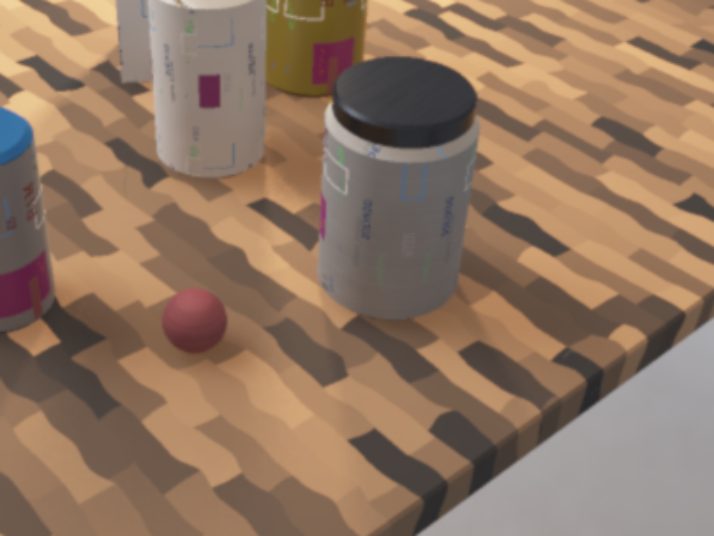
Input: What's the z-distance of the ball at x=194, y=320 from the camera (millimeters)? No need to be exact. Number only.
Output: 641
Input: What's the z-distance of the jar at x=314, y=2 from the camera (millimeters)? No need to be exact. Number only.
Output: 848
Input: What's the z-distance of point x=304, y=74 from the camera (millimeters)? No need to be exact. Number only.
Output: 886
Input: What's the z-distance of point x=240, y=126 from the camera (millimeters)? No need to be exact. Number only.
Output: 783
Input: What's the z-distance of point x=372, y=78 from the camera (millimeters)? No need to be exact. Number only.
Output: 651
